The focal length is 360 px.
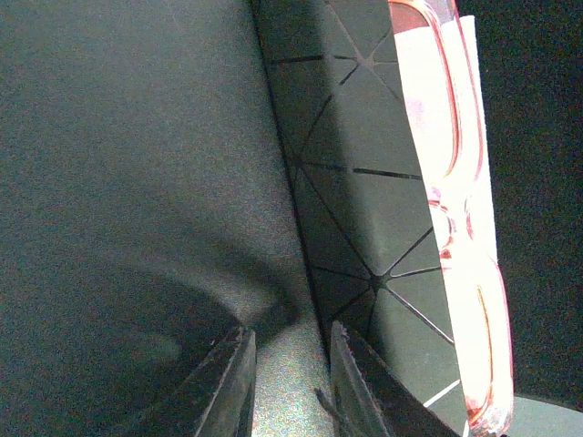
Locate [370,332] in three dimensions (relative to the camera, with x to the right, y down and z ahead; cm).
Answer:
(1.9, 2.8, 8.8)

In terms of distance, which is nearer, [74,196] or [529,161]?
[74,196]

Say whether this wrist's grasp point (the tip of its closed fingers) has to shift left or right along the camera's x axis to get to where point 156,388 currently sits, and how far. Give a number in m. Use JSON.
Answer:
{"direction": "left", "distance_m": 0.034}

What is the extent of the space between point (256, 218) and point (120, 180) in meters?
0.036

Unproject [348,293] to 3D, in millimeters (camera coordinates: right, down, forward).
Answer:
(15, 19, 93)

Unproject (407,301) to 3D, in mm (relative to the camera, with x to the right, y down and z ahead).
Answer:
(28, 20, 87)

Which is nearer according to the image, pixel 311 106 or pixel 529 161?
pixel 311 106

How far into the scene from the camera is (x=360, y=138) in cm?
8.4

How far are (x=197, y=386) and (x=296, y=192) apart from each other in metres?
0.058

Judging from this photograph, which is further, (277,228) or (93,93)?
(277,228)

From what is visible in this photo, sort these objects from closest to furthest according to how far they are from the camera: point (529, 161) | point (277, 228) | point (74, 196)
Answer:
point (74, 196), point (277, 228), point (529, 161)

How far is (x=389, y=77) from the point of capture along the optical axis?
0.082 metres

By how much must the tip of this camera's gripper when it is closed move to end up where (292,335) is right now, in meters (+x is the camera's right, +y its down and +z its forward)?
(0.000, 0.001, 0.011)

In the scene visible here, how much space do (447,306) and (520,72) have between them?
0.141m

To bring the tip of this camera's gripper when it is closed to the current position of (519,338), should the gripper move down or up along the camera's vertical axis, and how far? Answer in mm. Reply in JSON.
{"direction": "down", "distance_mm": 22}

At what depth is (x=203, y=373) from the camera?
6.5 cm

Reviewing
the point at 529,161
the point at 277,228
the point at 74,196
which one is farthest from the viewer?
the point at 529,161

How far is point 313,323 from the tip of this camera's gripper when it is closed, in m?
0.016

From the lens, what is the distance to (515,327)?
166 mm

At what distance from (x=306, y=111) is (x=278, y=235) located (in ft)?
0.117

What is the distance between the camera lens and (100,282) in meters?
0.081

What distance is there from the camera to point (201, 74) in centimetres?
9.3

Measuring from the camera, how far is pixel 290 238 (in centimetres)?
10.6

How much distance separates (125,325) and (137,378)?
1.3 centimetres

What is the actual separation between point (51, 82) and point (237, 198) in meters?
0.049

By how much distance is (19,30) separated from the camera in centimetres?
7.4

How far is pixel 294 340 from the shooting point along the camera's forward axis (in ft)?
0.351
